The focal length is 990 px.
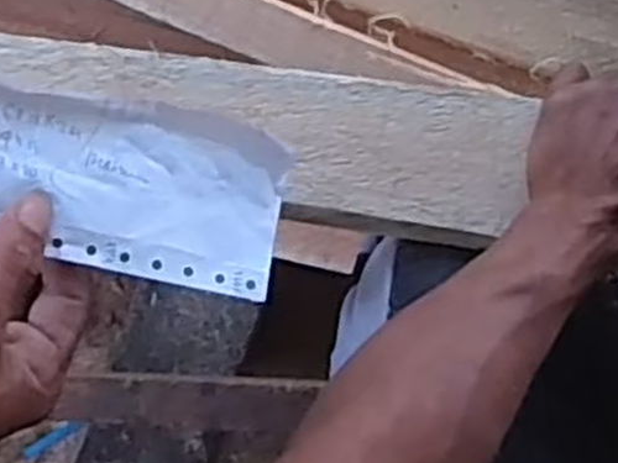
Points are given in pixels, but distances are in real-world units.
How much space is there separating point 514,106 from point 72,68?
268mm

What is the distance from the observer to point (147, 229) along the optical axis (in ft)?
1.24

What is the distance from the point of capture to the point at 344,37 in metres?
0.69

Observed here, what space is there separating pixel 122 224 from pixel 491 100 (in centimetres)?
27.1

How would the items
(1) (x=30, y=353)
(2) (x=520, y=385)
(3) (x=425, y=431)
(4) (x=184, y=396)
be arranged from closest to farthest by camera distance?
(1) (x=30, y=353), (3) (x=425, y=431), (2) (x=520, y=385), (4) (x=184, y=396)

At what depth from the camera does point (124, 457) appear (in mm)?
693

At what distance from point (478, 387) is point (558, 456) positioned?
4.91 inches

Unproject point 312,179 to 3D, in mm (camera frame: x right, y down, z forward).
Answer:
(2, -31, 583)

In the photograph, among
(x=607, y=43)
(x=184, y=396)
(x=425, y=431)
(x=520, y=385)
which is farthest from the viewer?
(x=607, y=43)

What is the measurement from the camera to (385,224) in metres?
0.59

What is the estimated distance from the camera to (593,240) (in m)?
0.49

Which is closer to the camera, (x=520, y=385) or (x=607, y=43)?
(x=520, y=385)

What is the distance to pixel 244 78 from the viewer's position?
591mm

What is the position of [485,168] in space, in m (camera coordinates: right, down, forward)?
(0.102, -0.037, 0.567)

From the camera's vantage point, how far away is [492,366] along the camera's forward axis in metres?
0.45

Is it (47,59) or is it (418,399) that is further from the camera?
(47,59)

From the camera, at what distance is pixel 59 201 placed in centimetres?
36.7

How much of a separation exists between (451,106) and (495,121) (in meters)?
0.03

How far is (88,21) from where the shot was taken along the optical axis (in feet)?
2.59

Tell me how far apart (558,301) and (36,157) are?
25.9 cm

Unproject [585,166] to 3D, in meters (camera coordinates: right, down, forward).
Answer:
(0.146, -0.035, 0.519)

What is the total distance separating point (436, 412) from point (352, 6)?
406mm
